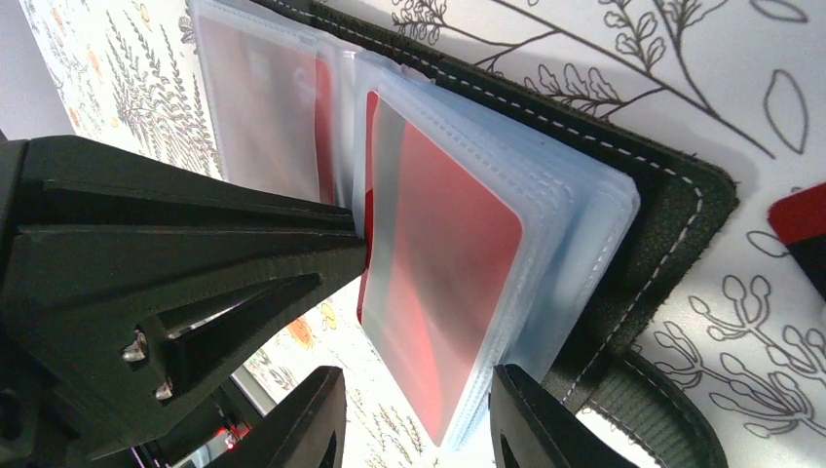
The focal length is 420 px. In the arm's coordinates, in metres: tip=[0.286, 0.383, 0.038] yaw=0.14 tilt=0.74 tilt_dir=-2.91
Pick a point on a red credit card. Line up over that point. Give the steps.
Red credit card: pixel (799, 212)
Spot straight below the gripper: (453, 360)
Gap right in the image: about 0.049 m
Gap up in the image: about 0.050 m
Image right, in the arm's axes = (cos(yaw), sin(yaw)) = (cos(0.14), sin(0.14)) = (0.990, 0.140)
Image up, in the arm's axes = (-sin(yaw), cos(yaw)) = (-0.140, 0.990)
Move = gap right * image right + gap up * image up = 0.049 * (0.990, 0.140) + 0.050 * (-0.140, 0.990) = (0.042, 0.056) m
Goal = tip + move = (0.286, 0.383) + (0.042, 0.056) = (0.328, 0.439) m
Distance to move = sqrt(0.042^2 + 0.056^2) = 0.070 m
Lined up before moving (within 0.02 m)? 0.070 >= 0.02, so no
